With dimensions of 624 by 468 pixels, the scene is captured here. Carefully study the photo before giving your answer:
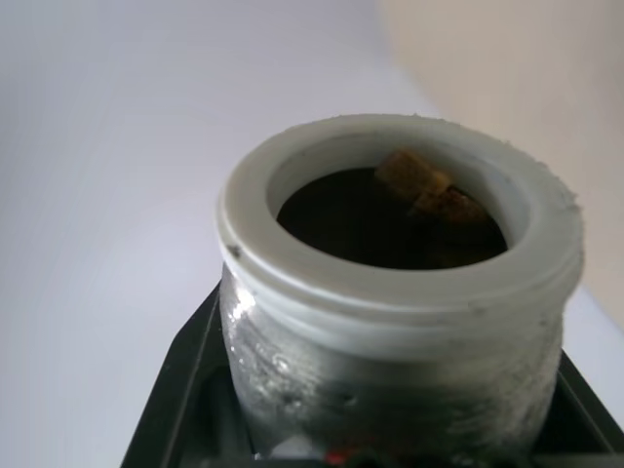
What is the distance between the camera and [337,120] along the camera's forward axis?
67mm

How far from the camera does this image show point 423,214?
6.4cm

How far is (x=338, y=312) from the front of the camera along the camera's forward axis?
56 mm

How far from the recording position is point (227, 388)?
62 mm

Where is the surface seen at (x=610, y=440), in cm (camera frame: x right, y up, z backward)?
(4.6, -3.2, -5.9)

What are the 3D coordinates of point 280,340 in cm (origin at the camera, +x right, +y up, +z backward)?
(-0.5, -1.6, -5.9)

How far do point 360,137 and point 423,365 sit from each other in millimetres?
38

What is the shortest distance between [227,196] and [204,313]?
24mm

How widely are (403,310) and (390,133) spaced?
30 mm

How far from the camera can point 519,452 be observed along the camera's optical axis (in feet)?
0.21

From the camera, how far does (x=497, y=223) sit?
0.205 feet

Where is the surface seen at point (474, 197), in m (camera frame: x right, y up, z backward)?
(0.028, 0.006, -0.065)

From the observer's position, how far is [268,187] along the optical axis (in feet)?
0.20

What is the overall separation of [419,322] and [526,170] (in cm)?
3.0

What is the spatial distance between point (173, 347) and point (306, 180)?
0.119ft

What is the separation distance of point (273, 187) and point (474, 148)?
34 mm

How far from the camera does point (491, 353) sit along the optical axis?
59 millimetres

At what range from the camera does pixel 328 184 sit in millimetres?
68
